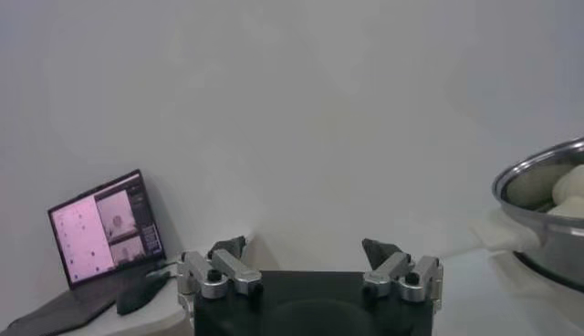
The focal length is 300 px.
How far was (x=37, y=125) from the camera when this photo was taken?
926 millimetres

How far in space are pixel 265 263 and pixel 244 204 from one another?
0.529ft

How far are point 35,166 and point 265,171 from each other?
786mm

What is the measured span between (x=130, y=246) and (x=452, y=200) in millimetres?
827

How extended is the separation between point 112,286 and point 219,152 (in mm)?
417

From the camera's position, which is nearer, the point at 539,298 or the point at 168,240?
the point at 539,298

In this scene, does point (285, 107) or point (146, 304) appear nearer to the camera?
point (146, 304)

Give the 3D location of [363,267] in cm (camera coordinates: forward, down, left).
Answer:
(71.3, 23.4, -16.7)

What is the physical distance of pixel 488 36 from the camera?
58.8cm

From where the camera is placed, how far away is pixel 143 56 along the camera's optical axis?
797mm

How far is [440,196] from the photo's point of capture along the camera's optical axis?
0.65 meters

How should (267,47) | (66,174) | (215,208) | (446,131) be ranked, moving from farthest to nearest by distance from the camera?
(66,174) → (215,208) → (267,47) → (446,131)

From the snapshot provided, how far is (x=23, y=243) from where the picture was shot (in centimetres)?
100.7

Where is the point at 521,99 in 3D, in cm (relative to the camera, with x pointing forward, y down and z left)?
(58.8, -13.9, -45.1)

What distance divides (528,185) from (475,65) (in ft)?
1.00

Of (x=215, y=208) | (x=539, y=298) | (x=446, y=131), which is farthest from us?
(x=215, y=208)

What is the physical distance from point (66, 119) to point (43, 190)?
256 millimetres

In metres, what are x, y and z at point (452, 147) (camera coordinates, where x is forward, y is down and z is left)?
(0.634, -0.046, -0.337)

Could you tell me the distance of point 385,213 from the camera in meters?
0.69

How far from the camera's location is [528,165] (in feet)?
1.35

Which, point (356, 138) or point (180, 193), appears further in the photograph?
point (180, 193)

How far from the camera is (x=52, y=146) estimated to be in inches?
36.17

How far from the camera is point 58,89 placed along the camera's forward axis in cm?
88.6
